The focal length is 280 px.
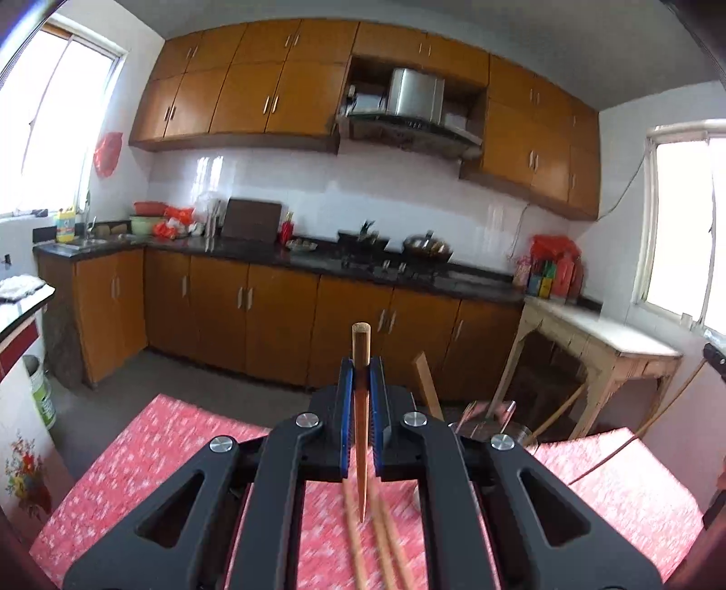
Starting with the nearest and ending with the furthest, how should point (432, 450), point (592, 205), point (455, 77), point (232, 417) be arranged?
point (432, 450)
point (232, 417)
point (455, 77)
point (592, 205)

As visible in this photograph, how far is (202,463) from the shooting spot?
5.5cm

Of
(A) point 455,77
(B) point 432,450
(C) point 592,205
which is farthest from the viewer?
(C) point 592,205

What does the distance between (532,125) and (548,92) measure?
416 mm

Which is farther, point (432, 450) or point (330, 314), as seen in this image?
point (330, 314)

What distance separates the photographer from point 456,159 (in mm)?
1728

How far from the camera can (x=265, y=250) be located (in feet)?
5.077

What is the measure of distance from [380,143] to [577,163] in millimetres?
1477

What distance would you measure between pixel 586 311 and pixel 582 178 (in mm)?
981

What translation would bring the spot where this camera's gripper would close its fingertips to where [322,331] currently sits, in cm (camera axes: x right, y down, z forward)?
(-20.6, 15.4, 131.7)

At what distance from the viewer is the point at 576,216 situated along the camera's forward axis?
5.486ft

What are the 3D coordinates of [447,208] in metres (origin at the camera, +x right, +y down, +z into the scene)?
(0.600, -0.611, 1.855)

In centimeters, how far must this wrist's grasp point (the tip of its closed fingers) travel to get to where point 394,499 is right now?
33.7

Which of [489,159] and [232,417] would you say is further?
[489,159]

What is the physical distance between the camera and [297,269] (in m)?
1.365

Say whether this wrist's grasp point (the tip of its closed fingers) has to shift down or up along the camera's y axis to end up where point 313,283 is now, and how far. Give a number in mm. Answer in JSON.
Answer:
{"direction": "up", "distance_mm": 90}

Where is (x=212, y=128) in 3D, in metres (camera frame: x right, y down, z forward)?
(-0.943, -1.046, 1.343)

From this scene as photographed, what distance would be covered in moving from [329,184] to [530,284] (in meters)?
1.632

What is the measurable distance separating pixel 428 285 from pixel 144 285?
170.8cm

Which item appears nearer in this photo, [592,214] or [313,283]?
[313,283]

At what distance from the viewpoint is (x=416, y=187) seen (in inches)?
71.68

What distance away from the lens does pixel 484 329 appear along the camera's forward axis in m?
1.468

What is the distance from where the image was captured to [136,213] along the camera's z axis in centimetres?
156.7

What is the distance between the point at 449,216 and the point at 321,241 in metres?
0.916

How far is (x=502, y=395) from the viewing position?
1470mm

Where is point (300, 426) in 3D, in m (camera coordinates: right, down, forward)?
(-0.018, 0.038, 0.074)

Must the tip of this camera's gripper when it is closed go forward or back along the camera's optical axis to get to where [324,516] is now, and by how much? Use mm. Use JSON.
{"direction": "forward", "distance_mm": 154}
